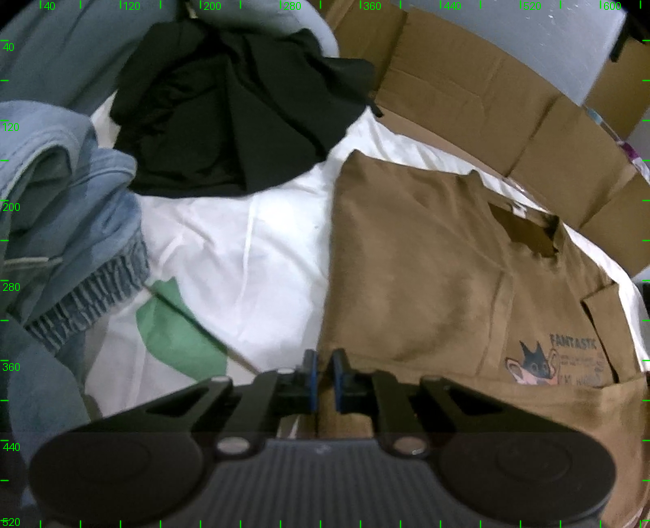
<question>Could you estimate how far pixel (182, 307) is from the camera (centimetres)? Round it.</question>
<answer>17 centimeters.</answer>
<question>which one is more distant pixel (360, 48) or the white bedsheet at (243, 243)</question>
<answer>Pixel (360, 48).</answer>
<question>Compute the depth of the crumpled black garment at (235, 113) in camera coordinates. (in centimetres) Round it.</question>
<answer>21 centimeters.</answer>
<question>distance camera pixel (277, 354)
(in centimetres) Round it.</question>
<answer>17 centimeters.</answer>
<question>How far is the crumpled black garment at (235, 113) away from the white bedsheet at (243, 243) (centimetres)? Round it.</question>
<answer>11 centimeters.</answer>
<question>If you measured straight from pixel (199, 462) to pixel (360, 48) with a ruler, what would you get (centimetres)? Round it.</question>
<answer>61 centimeters.</answer>
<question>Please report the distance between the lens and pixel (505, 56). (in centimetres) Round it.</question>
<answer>32 centimeters.</answer>
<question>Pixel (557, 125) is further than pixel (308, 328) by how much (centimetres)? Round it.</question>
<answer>15 centimeters.</answer>
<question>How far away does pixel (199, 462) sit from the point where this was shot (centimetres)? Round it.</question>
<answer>5 centimeters.</answer>
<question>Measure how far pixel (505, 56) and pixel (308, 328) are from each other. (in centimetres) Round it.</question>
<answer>53 centimeters.</answer>
